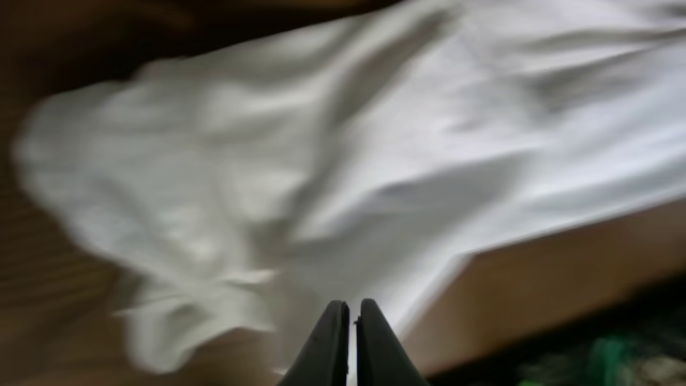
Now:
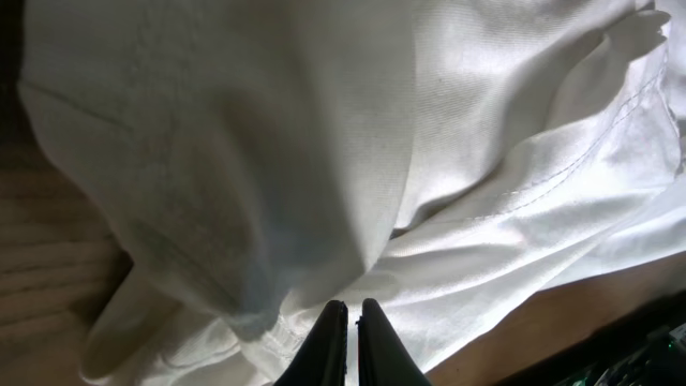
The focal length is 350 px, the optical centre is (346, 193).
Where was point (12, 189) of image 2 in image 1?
[45, 226]
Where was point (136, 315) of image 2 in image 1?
[127, 287]
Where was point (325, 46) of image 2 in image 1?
[173, 119]
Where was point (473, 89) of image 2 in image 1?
[304, 110]
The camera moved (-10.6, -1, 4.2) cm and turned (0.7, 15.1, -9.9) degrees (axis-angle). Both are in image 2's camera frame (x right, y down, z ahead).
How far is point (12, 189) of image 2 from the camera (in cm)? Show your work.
In image 1: (45, 226)
Lens distortion: small
Corrected for the turn = (45, 226) rotated by (-0.7, -15.1, 9.9) degrees = (-171, 162)
Parallax in x = -171 - 12 = -183 px
Pixels from centre = -171 - 346 = -517 px
Depth = (focal length * move right - pixels from centre * move ahead) / parallax = (350 * (-10.6) - (-517) * 4.2) / (-183) = (-3710 - (-2171.4)) / (-183) = -1538.6 / (-183) = 8.4 cm
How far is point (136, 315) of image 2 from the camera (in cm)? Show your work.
In image 1: (127, 287)
Lens distortion: small
Corrected for the turn = (127, 287) rotated by (-0.7, -15.1, 9.9) degrees = (-51, 258)
Parallax in x = -51 - 136 = -187 px
Pixels from centre = -51 - 346 = -397 px
Depth = (focal length * move right - pixels from centre * move ahead) / parallax = (350 * (-10.6) - (-397) * 4.2) / (-187) = (-3710 - (-1667.4)) / (-187) = -2042.6 / (-187) = 10.9 cm
